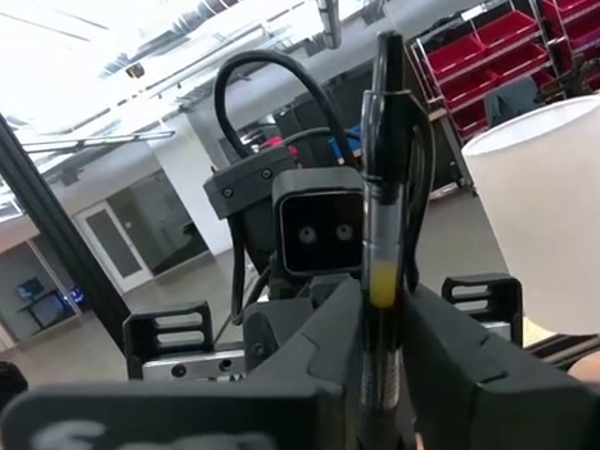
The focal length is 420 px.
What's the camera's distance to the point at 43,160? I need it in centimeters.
489.1
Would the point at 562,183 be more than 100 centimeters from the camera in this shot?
no
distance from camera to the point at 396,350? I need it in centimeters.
9.7
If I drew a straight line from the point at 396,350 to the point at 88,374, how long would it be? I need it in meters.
4.789
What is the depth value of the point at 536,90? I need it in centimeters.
301.4
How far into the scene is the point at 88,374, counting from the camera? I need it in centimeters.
418.0
